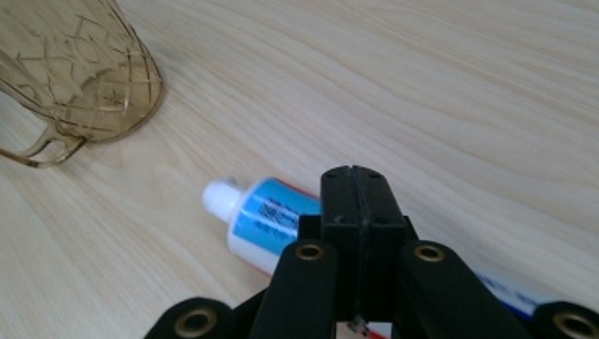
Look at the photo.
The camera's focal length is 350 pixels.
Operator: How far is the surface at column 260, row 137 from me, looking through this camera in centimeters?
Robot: 20.2
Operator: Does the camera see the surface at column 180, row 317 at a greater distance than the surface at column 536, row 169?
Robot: No
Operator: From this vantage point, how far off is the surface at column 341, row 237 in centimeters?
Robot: 7.7
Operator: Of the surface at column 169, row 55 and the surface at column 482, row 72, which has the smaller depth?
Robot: surface at column 482, row 72
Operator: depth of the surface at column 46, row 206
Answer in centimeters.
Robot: 20.4
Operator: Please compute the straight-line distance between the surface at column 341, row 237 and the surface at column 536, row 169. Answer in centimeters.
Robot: 13.6
